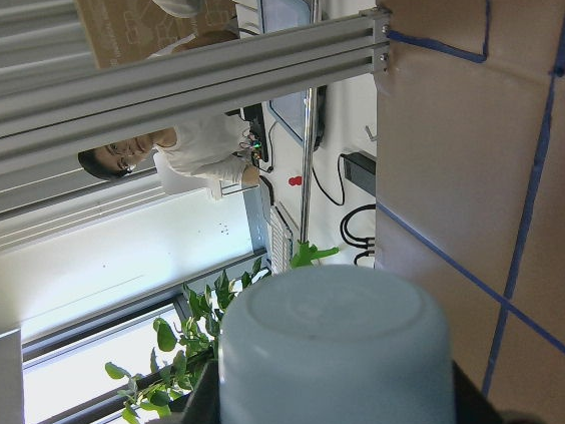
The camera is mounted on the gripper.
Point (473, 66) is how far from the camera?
About 43.8 cm
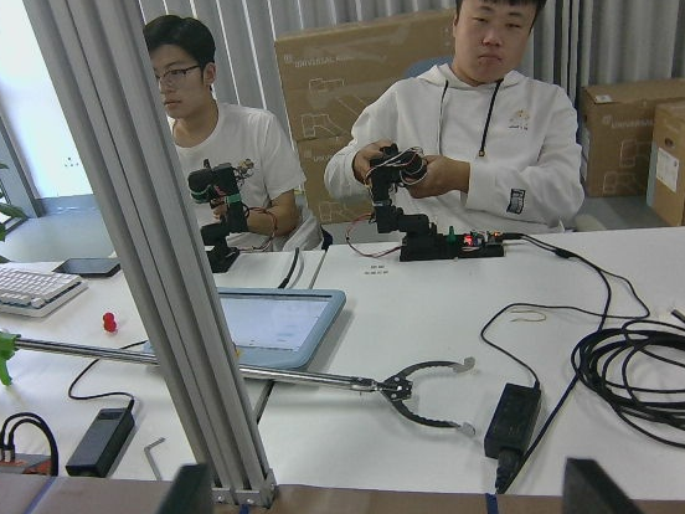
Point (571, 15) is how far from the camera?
About 290.4 cm
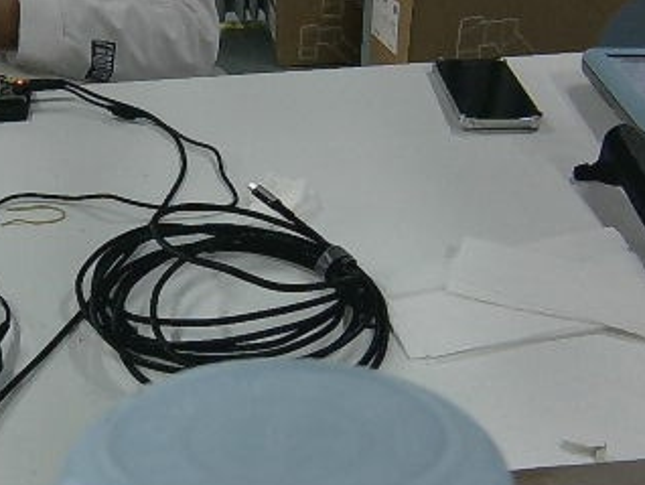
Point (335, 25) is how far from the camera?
About 297.4 cm
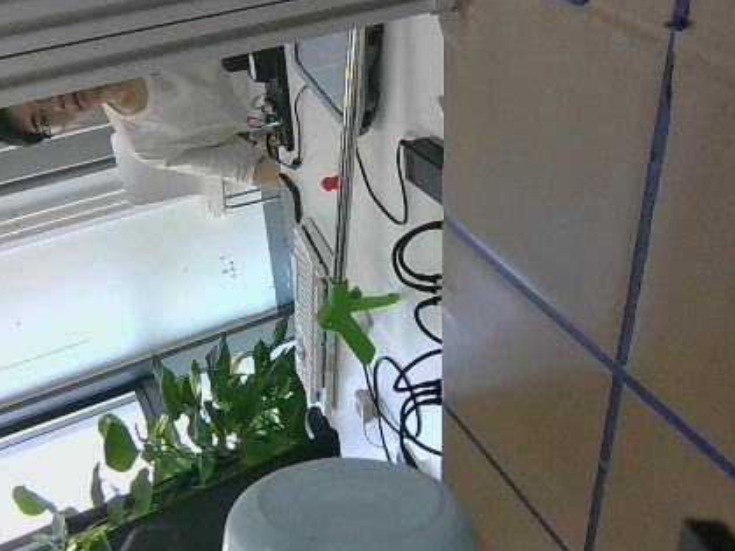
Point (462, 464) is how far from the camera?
About 90.6 cm
